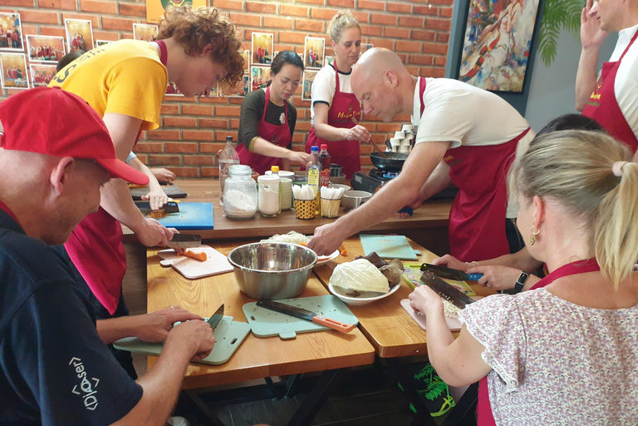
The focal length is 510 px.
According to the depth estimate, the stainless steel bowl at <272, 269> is 6 ft from the camera.
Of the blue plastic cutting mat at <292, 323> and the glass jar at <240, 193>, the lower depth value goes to the blue plastic cutting mat.
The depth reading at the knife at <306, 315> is 5 ft.
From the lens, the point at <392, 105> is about 7 ft away.
